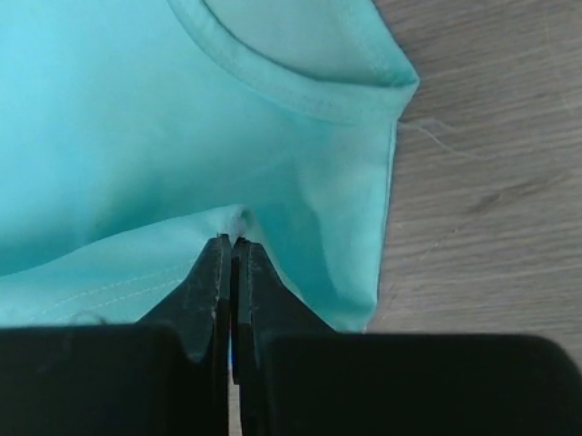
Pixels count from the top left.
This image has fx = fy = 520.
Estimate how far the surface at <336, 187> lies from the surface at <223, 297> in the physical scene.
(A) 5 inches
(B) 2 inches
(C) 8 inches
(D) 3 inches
A
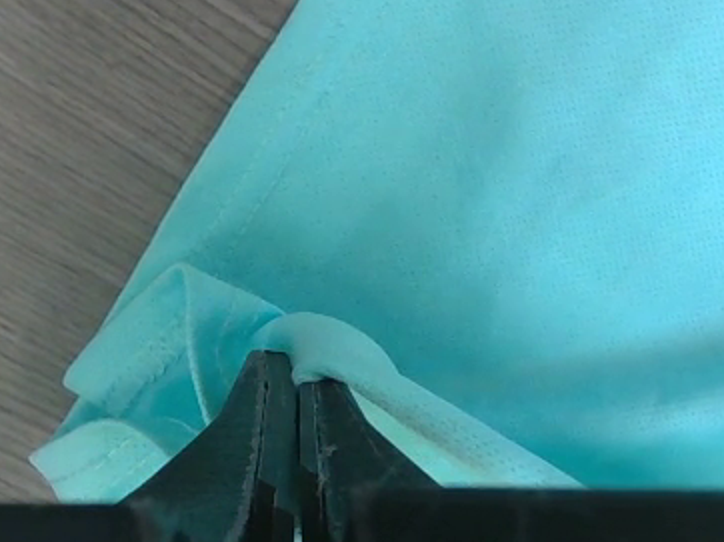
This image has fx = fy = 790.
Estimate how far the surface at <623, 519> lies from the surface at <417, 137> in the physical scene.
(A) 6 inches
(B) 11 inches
A
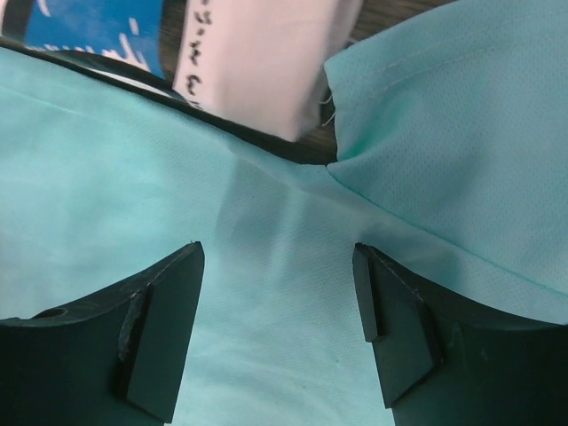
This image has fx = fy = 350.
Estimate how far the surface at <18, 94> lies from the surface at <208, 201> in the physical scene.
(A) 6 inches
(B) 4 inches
B
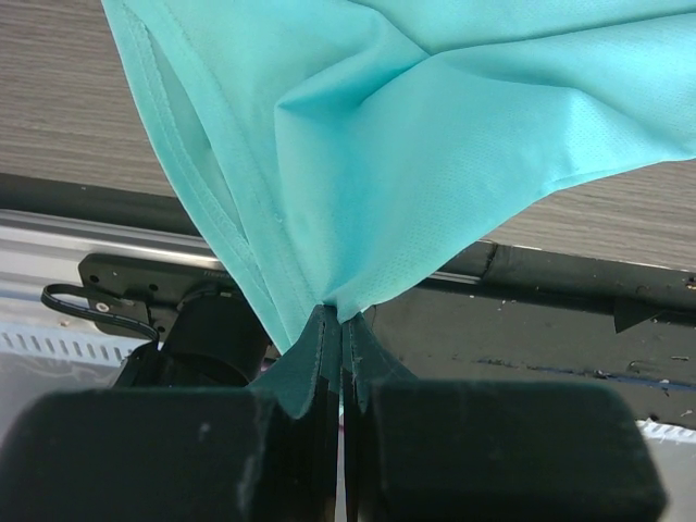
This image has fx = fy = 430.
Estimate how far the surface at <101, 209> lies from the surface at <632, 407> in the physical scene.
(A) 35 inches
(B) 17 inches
B
